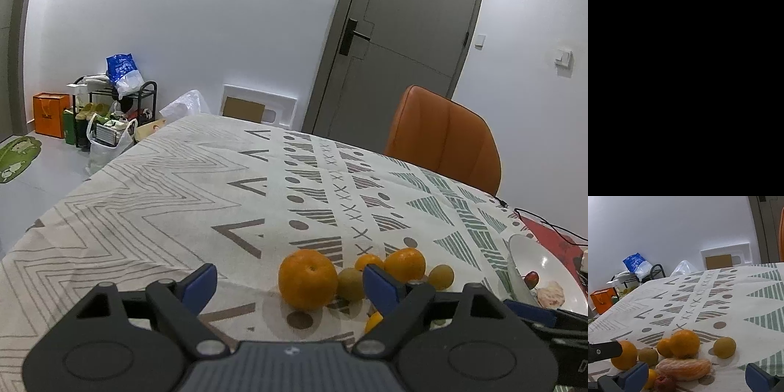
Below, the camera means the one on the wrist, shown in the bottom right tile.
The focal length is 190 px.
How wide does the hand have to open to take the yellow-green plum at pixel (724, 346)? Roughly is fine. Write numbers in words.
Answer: one inch
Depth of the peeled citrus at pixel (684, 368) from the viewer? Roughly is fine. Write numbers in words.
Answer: eight inches
